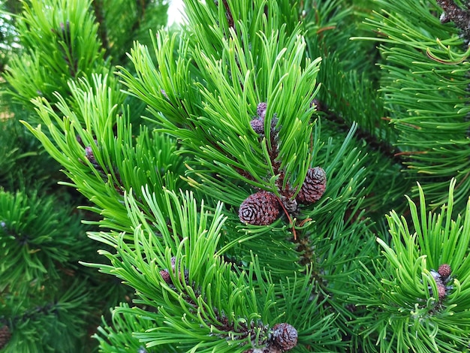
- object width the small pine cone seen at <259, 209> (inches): 1
